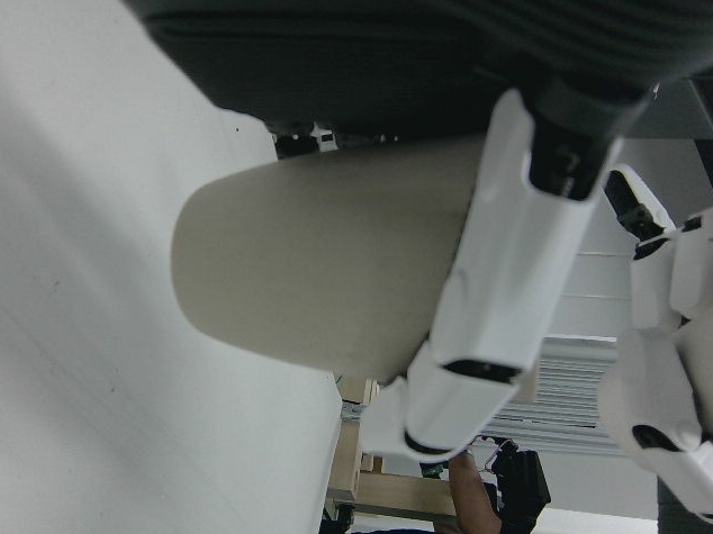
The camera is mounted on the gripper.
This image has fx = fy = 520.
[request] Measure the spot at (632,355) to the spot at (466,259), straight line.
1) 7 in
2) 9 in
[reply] 1
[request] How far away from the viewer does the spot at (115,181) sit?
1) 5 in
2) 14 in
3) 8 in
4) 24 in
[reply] 2
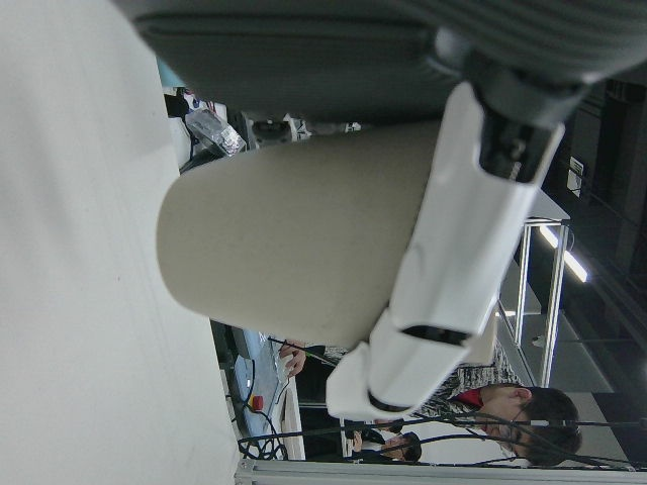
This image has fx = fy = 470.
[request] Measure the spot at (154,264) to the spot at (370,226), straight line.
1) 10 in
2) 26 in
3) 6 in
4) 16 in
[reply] 4
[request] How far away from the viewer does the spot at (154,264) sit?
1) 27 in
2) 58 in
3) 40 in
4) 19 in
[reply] 4
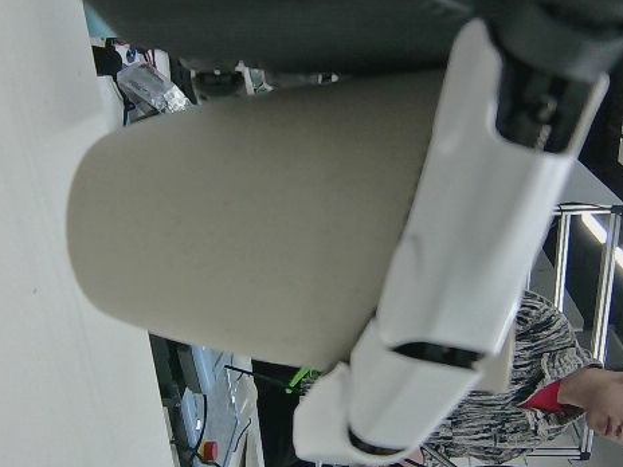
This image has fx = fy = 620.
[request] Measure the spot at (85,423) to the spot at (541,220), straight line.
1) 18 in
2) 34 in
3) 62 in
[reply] 1
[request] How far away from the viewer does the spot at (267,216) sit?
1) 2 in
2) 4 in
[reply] 2
